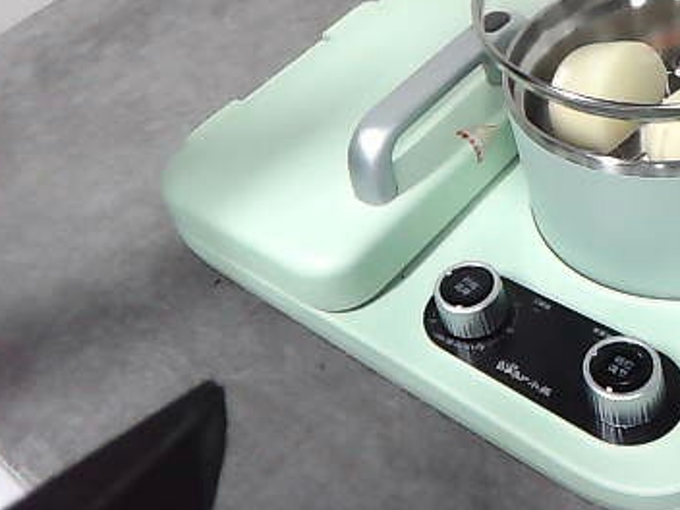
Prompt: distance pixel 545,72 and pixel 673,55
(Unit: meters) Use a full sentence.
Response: Pixel 673,55 lies at a distance from pixel 545,72 of about 0.062 metres.

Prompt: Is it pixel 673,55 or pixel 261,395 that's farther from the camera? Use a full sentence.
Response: Seen from the camera, of pixel 673,55 and pixel 261,395 the further one is pixel 261,395.

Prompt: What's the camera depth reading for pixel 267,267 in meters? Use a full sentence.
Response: From where the picture was taken, pixel 267,267 is about 0.453 metres away.

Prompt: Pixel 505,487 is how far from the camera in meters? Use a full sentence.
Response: The scene depth at pixel 505,487 is 0.413 metres.

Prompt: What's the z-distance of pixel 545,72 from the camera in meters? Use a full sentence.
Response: The range from the camera to pixel 545,72 is 0.412 metres.

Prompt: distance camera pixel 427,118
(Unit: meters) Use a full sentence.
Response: Pixel 427,118 is at a depth of 0.445 metres.

